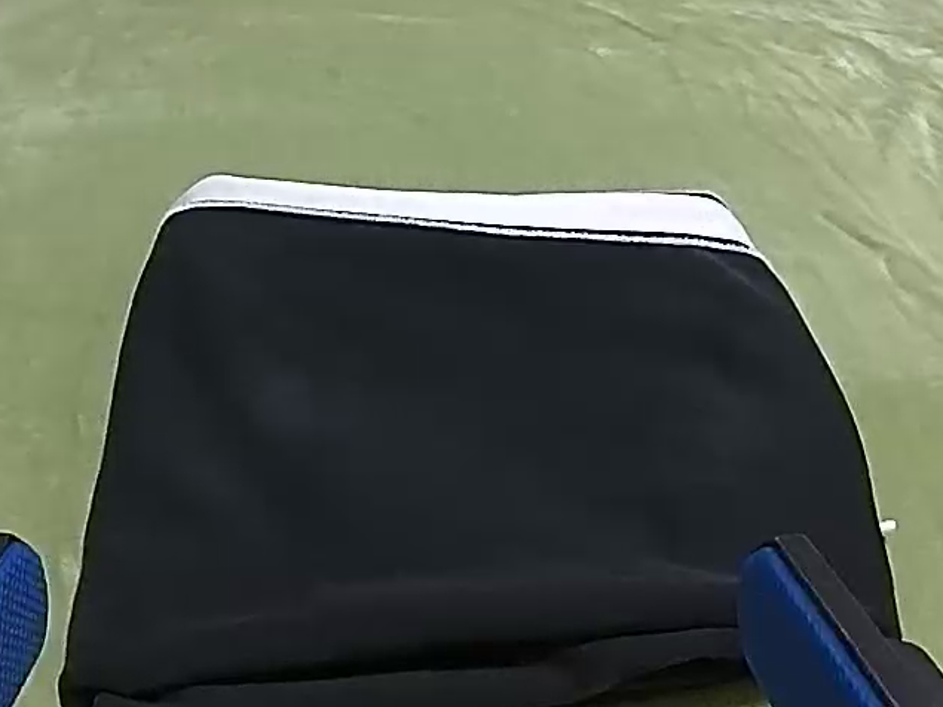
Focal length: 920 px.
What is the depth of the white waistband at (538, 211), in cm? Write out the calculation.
Actual size ~ 29.5 cm
Edges: (189, 189), (742, 225)
Size in pixels = sqrt((742 - 189)**2 + (225 - 189)**2) = 554 px
Depth = focal length * actual size / size in pixels = 920 * 29.5 / 554 = 49.0 cm
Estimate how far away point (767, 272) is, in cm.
44.5
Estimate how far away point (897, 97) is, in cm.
80.6
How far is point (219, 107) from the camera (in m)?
0.670
